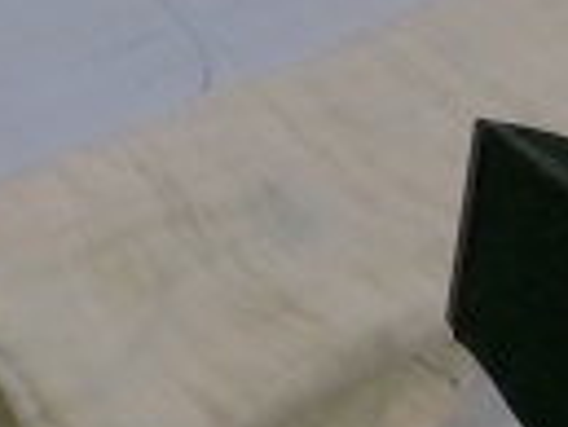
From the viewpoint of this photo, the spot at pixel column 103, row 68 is 8.8 inches away.
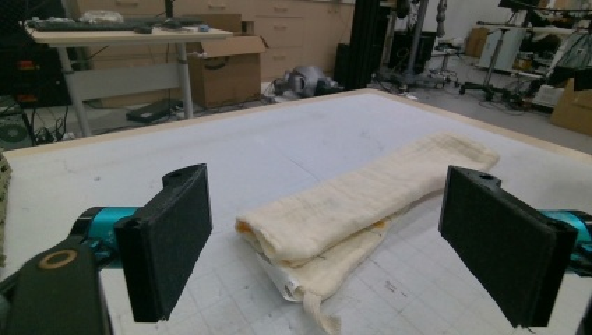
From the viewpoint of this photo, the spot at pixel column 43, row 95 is 87.8 inches away.
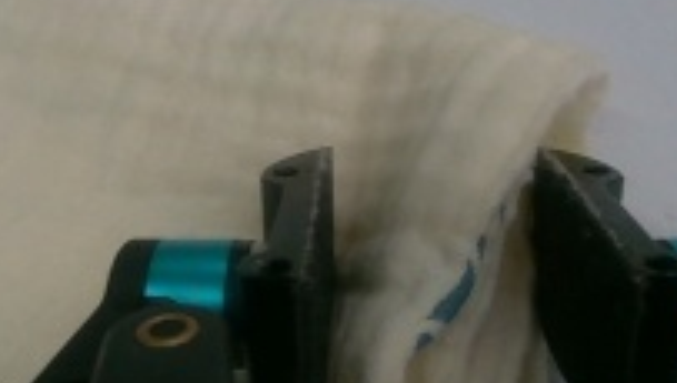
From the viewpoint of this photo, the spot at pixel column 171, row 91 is 4.4 inches away.
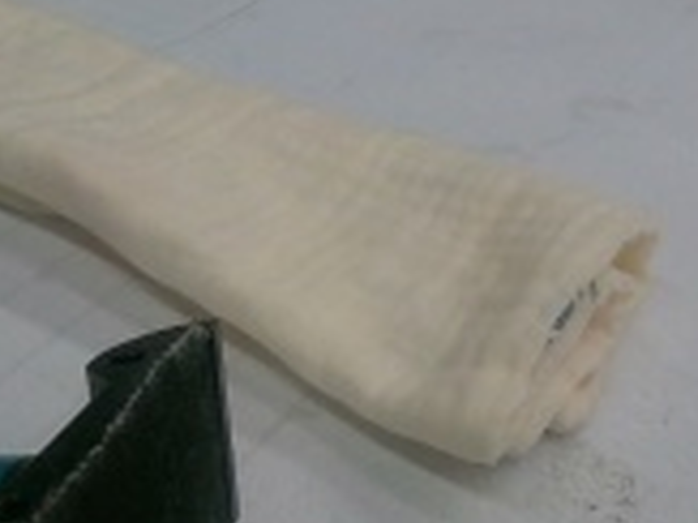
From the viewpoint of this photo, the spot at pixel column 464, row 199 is 9.0 inches away.
